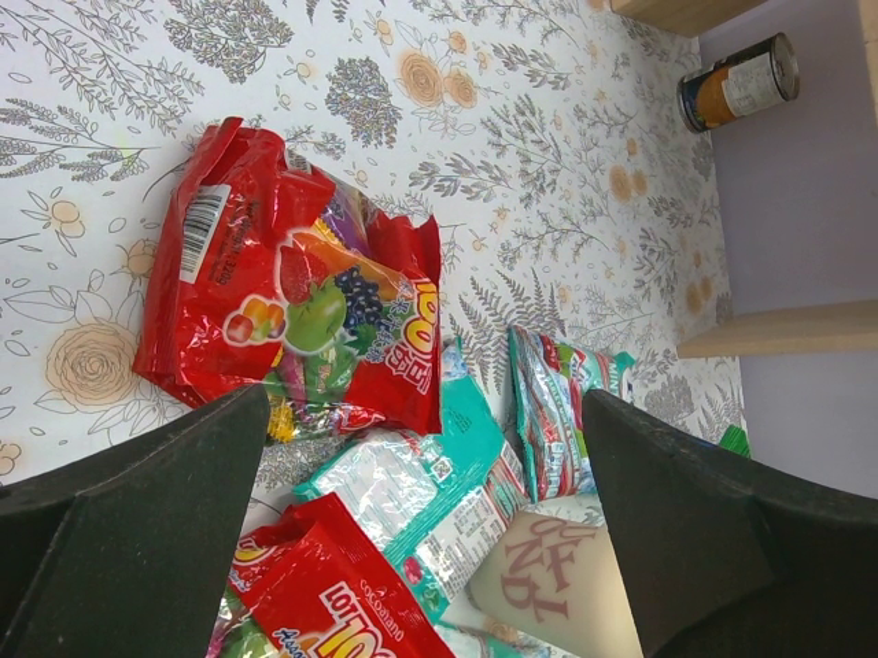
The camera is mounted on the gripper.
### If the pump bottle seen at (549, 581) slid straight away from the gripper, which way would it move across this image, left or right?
right

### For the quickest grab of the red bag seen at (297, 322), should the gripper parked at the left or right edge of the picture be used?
left

